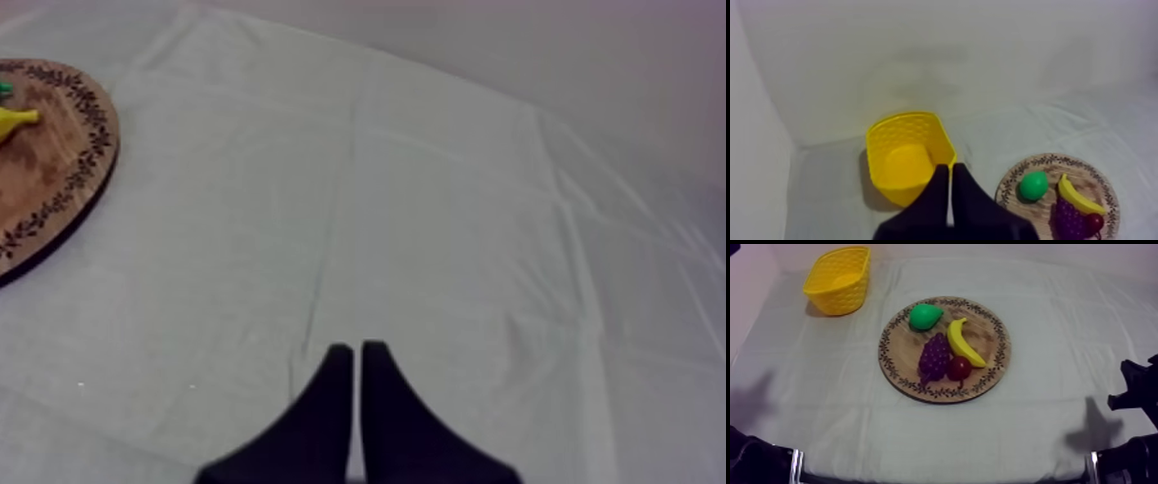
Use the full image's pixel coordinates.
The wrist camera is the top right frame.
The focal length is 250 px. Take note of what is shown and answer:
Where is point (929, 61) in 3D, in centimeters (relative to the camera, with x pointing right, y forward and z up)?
(-4.1, 66.7, 16.6)

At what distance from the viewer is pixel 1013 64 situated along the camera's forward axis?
0.736 metres

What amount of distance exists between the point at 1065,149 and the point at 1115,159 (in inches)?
6.78

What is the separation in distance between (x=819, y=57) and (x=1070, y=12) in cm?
77.0

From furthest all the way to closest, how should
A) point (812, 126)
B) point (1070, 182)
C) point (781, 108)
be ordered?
point (812, 126)
point (781, 108)
point (1070, 182)

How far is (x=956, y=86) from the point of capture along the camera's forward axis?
0.735 metres

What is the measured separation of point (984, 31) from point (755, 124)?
66.6 centimetres

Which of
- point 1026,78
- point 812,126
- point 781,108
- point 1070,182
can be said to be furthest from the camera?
point 1026,78

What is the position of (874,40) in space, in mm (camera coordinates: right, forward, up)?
(-178, 595, 210)

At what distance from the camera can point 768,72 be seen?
55.0 cm

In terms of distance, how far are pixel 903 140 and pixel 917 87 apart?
157mm

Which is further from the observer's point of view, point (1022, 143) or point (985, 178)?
point (1022, 143)

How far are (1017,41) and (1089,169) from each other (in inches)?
16.84

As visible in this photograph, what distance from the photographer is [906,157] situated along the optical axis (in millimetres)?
674

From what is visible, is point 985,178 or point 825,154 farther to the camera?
point 825,154

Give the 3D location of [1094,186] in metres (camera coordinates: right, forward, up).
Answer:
(0.396, 0.544, -0.170)

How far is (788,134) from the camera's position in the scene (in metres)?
0.675

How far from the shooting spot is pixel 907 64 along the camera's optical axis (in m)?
0.659

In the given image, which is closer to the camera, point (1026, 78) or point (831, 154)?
point (831, 154)

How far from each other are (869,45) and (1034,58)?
503 millimetres

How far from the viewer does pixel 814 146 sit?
2.376 feet

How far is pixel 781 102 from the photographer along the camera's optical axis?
61.2 centimetres

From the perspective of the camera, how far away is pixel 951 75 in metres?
0.707
